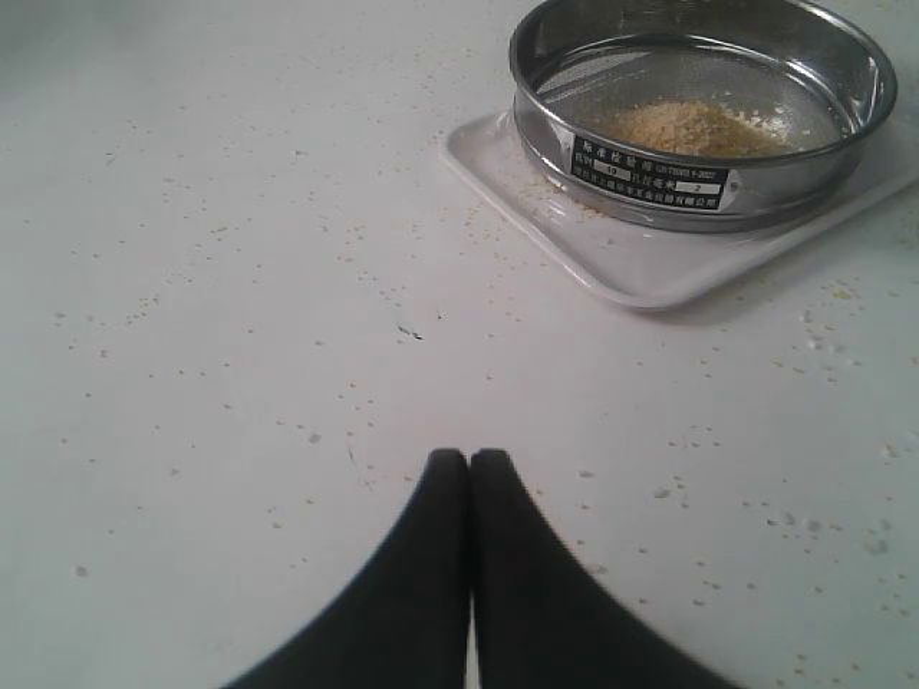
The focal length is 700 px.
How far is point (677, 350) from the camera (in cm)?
30.6
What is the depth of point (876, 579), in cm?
22.8
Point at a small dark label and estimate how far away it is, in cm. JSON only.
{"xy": [629, 175], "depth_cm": 34.2}
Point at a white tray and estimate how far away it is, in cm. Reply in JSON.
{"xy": [636, 266], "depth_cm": 34.5}
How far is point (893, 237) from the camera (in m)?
0.36
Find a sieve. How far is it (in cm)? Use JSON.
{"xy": [783, 63], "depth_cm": 44.1}
